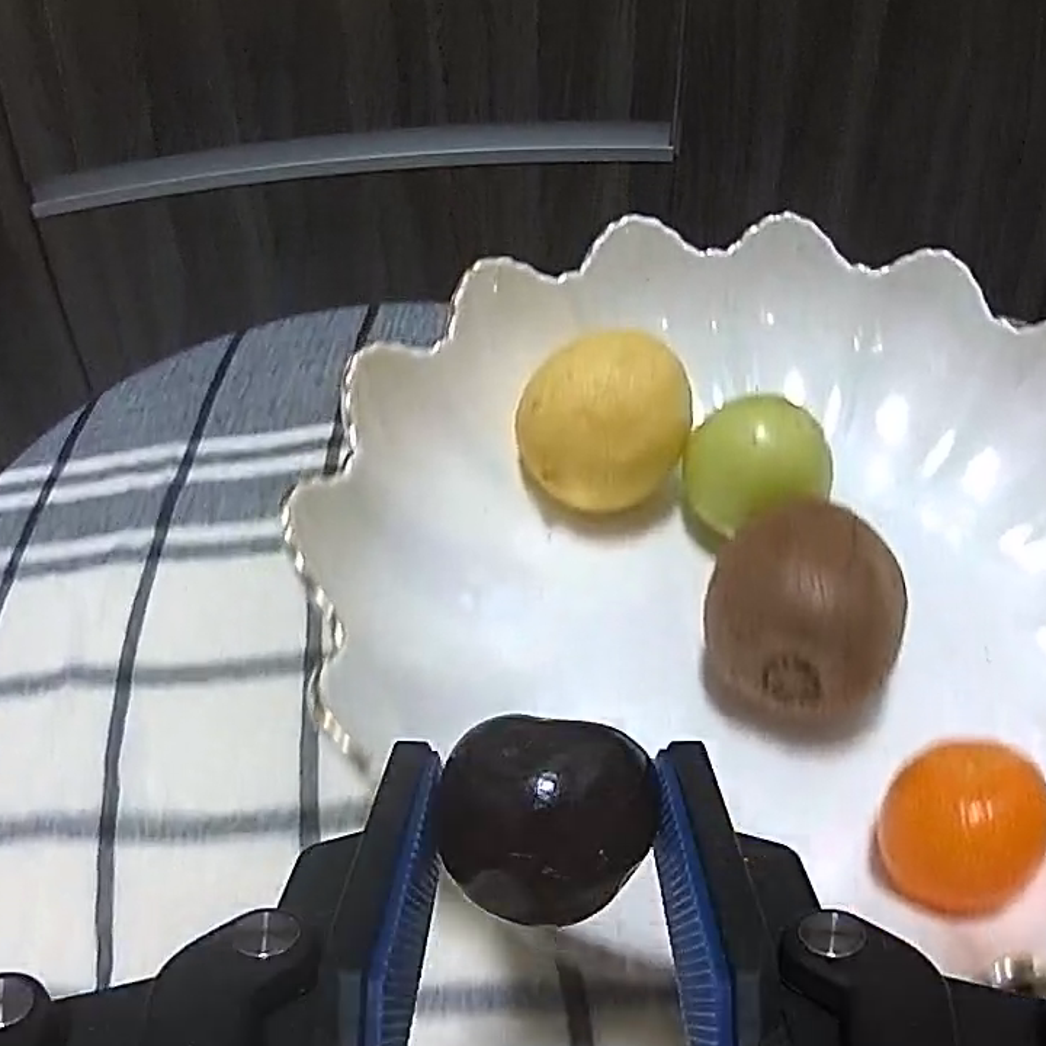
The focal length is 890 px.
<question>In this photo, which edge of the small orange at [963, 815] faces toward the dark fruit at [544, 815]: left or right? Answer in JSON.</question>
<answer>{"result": "left"}</answer>
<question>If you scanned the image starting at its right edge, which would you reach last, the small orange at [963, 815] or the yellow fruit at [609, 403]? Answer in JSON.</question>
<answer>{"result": "the yellow fruit"}</answer>
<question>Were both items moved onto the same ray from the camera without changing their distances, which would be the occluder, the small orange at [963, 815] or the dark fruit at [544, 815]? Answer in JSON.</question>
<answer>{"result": "the dark fruit"}</answer>
